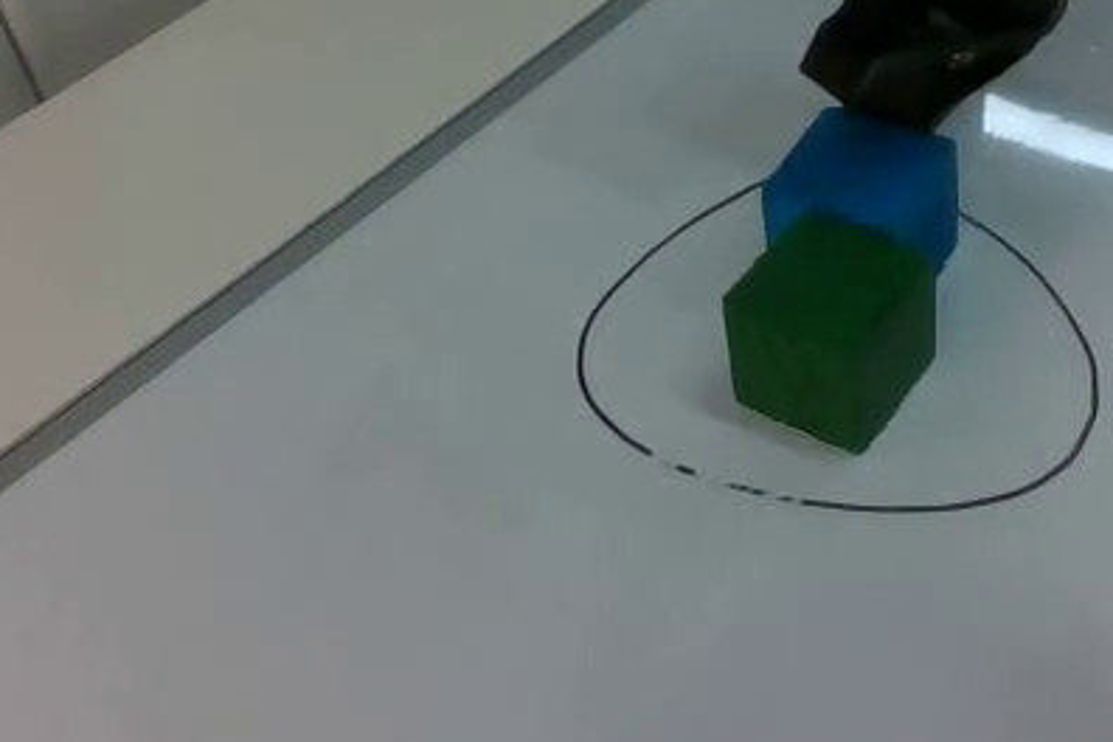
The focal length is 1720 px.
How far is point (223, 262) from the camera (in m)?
0.664
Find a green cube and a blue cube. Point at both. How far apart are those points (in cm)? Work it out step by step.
Green cube: pixel (836, 310), depth ≈ 51.9 cm
Blue cube: pixel (861, 170), depth ≈ 56.4 cm
Offset in the image plane ≈ 4.6 cm
Depth offset = 56.4 - 51.9 = 4.5 cm
Total distance = sqrt(offset in the image plane^2 + depth offset^2) = sqrt(4.6^2 + 4.5^2) = 6.4 cm
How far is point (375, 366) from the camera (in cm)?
60.6
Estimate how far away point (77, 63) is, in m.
0.813
